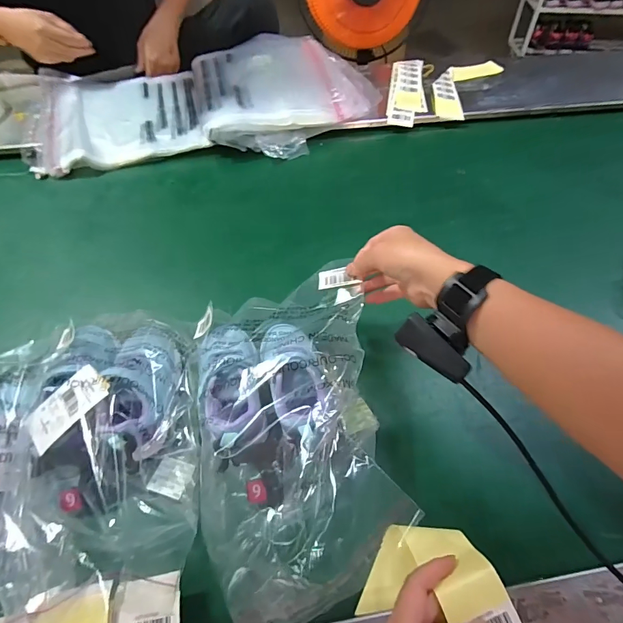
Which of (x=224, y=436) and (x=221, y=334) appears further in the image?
(x=221, y=334)

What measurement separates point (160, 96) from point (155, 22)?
20.3 cm

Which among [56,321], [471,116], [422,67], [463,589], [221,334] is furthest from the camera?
[422,67]

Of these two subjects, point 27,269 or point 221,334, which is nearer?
point 221,334

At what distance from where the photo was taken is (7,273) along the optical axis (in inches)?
23.85

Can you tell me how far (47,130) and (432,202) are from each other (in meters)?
0.711

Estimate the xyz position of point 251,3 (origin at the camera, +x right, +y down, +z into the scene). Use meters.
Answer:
(-0.124, -0.659, 0.849)

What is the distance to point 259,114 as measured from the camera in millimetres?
732

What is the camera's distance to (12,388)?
424 millimetres

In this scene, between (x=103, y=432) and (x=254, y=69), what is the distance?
722 millimetres

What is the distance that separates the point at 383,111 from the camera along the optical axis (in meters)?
0.785

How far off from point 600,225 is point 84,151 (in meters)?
0.883

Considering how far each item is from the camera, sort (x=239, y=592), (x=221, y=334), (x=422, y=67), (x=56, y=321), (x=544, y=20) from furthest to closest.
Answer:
(x=544, y=20) > (x=422, y=67) > (x=56, y=321) > (x=221, y=334) > (x=239, y=592)

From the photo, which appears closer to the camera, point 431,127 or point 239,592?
point 239,592

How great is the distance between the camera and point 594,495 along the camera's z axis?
1.145 feet

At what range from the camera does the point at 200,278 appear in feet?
1.996

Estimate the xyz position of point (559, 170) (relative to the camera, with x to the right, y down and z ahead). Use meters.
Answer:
(0.439, -0.250, 0.652)

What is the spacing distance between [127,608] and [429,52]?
2.636m

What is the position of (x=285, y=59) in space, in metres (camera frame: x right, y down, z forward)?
(-0.048, -0.509, 0.794)

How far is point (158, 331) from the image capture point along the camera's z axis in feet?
1.554

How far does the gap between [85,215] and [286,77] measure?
1.481ft

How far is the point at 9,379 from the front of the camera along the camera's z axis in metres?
0.428

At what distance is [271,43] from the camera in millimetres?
841
